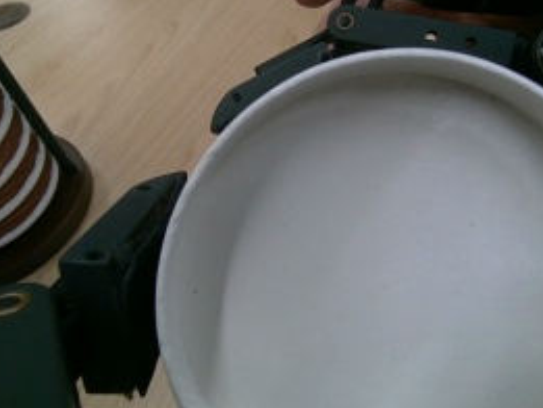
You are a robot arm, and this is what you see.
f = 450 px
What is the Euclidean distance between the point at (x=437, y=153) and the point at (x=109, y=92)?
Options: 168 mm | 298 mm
298 mm
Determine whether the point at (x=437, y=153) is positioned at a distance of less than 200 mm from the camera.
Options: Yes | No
Yes
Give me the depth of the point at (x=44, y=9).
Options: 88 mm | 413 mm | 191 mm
413 mm
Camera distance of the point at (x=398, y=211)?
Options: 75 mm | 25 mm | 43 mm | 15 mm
75 mm
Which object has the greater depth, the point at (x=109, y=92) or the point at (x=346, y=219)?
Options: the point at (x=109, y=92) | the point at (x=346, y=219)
the point at (x=109, y=92)
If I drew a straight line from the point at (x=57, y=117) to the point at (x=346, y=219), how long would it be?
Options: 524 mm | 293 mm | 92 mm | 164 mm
293 mm
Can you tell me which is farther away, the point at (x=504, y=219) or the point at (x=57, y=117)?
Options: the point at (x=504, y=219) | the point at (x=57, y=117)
the point at (x=57, y=117)
